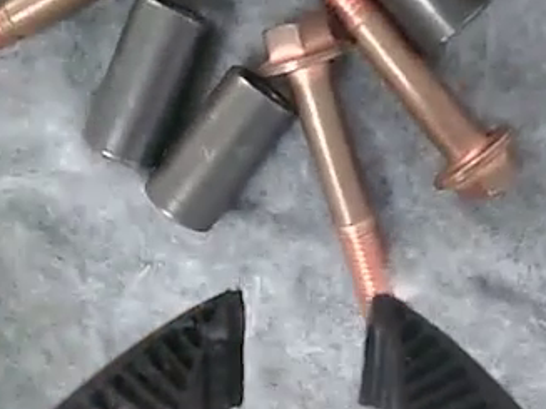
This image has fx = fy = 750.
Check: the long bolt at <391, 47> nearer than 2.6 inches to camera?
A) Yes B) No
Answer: B)
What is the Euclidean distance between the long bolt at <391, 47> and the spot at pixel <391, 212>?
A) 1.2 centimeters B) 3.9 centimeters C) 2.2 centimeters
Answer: B)
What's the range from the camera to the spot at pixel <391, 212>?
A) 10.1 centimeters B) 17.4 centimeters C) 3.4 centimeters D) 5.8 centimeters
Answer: B)
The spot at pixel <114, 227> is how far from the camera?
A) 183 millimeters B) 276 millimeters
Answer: A)
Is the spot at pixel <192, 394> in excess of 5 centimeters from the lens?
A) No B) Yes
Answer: B)
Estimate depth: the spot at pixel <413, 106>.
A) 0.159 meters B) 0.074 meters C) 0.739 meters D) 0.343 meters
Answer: A)
